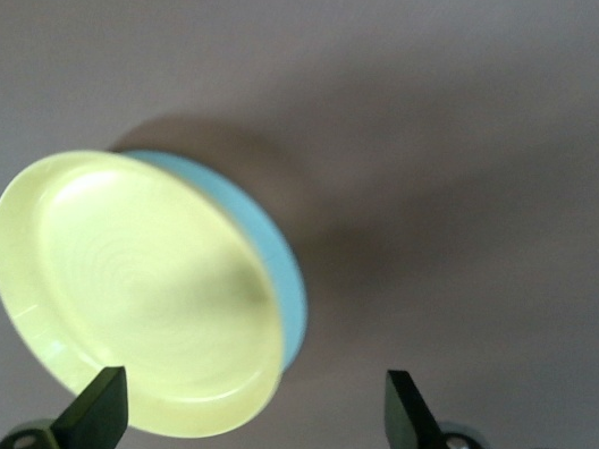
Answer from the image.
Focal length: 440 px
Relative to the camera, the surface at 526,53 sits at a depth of 7.1 inches.
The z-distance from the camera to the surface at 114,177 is 8.8 inches.
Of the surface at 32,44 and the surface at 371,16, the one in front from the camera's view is the surface at 371,16.
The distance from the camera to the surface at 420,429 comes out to 4.5 inches.
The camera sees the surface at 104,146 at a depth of 10.0 inches.
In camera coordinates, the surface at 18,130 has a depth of 10.5 inches.
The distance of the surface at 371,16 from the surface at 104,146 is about 6.5 inches.
